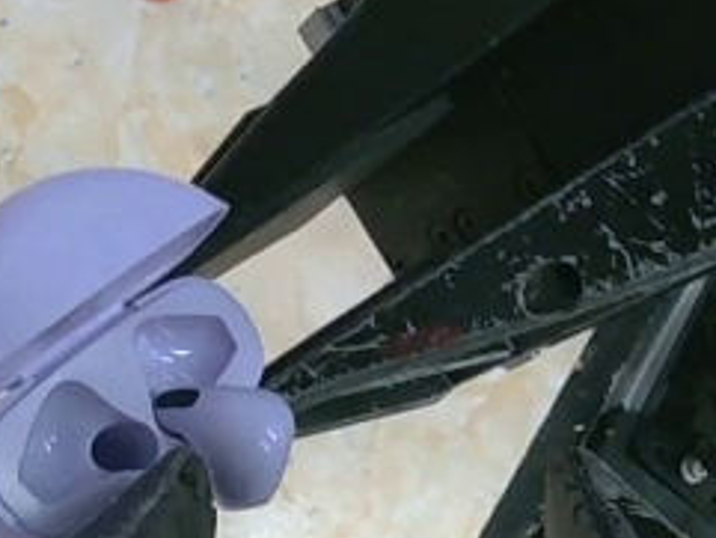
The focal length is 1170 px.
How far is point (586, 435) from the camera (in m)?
0.575
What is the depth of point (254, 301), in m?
0.510
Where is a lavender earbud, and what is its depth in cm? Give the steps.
Pixel: (236, 429)
Opposite edges: (224, 387), (224, 506)
Span in the image = 506 - 387 = 119 px
Actual span ≈ 1.6 cm
Distance from the camera = focal length * actual span / span in the image = 1170 * 1.6 / 119 = 15.7 cm
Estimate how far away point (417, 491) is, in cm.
52.2
